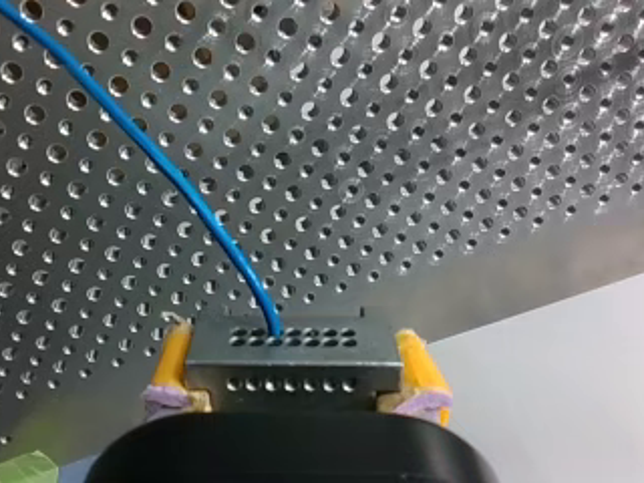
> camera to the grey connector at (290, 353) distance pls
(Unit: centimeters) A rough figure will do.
approximately 12 centimeters
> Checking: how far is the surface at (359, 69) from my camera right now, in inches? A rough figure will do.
approximately 12 inches
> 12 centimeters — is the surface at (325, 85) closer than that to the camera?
no
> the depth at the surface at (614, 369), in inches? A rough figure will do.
approximately 32 inches
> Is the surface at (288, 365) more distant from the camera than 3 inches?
yes
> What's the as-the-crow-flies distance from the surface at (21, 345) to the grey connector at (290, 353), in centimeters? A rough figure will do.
approximately 28 centimeters
